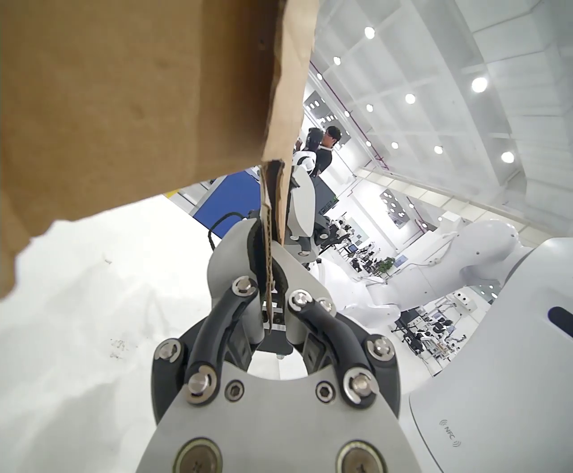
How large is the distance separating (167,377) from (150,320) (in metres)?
0.29

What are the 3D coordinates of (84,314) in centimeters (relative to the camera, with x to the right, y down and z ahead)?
(-23.1, 8.5, 24.1)

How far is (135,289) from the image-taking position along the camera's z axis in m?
0.32

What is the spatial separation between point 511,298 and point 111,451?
21.63 inches

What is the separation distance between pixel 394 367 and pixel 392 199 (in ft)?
22.80

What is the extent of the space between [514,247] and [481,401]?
0.964 ft

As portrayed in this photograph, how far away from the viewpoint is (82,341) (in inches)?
8.74

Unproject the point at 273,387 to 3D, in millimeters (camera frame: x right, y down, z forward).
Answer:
(-2, 41, 60)

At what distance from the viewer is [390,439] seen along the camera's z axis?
0.163 feet

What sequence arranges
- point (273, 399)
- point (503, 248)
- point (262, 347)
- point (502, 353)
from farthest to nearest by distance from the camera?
point (503, 248), point (502, 353), point (262, 347), point (273, 399)

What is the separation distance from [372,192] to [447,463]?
6679 mm

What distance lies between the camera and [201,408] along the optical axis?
0.06 meters

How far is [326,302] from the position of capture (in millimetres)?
90

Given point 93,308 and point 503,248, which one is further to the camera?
point 503,248

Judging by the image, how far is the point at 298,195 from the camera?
0.16 m

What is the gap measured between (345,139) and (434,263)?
7.21 meters

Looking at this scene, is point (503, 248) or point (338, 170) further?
point (338, 170)

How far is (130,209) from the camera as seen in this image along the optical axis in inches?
16.74

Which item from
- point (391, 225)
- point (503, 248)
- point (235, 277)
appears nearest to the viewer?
point (235, 277)

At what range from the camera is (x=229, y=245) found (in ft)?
0.36

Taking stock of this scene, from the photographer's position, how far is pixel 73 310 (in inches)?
9.24

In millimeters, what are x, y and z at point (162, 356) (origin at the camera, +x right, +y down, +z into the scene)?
(-39, 38, 70)
